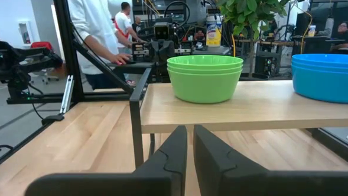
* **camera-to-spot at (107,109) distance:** 65.6 centimeters
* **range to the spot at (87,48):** 70.8 centimeters
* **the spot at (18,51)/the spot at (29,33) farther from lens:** the spot at (29,33)
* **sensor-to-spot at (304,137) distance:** 46.9 centimeters
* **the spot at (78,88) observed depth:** 72.9 centimeters
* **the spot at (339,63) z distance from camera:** 25.8 centimeters
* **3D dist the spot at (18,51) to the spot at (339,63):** 95.6 centimeters
